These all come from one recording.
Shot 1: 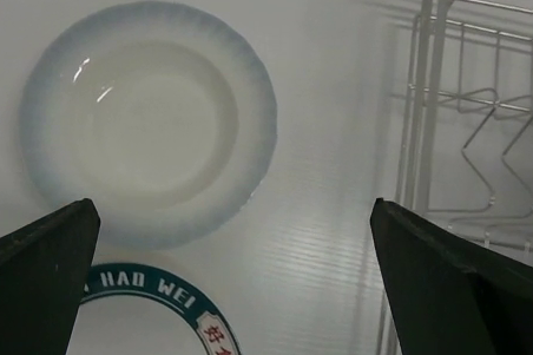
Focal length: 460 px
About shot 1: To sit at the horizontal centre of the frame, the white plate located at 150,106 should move right.
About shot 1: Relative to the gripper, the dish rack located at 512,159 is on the right.
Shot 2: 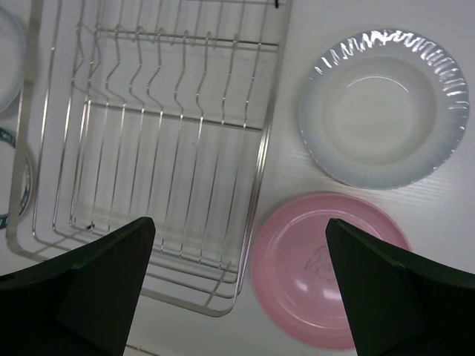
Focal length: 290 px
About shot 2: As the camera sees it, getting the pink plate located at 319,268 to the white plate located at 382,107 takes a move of 76 millimetres to the right, 208 millimetres up and 17 millimetres back.
